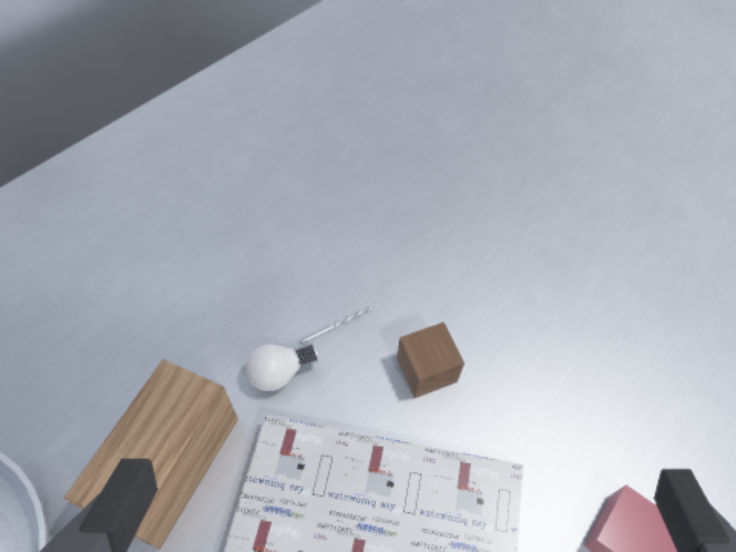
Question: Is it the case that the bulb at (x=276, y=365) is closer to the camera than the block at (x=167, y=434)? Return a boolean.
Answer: False

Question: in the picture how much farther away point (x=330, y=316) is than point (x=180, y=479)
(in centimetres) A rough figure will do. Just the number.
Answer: 10

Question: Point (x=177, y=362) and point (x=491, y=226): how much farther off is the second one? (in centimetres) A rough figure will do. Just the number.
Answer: 7

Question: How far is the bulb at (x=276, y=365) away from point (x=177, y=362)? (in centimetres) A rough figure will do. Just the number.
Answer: 8

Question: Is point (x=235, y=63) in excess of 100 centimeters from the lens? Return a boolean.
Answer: False

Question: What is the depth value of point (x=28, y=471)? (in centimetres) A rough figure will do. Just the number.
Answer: 40

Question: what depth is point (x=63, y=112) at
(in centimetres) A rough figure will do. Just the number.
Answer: 61

